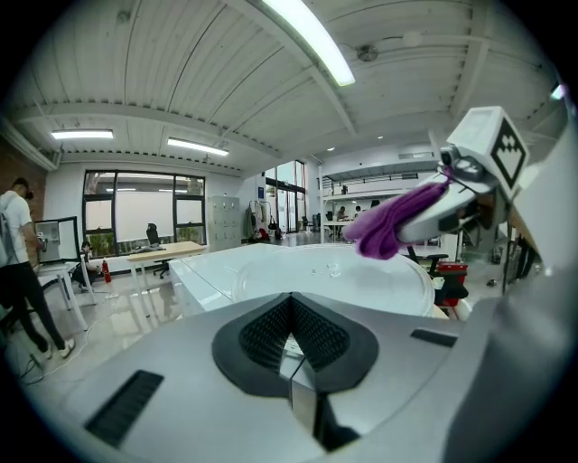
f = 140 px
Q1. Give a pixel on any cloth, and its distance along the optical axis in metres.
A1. 386,223, 0.14 metres

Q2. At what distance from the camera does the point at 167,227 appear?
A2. roughly 3.11 metres

